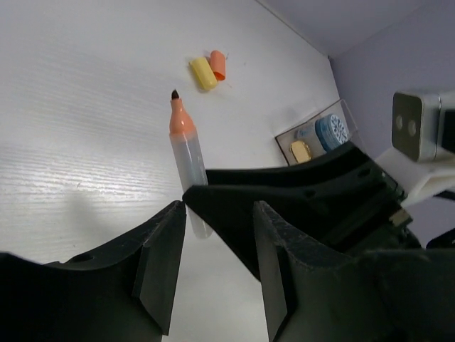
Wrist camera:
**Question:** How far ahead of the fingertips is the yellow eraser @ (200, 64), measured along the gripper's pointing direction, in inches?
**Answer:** 10.0

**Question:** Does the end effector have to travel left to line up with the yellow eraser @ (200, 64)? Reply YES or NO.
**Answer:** YES

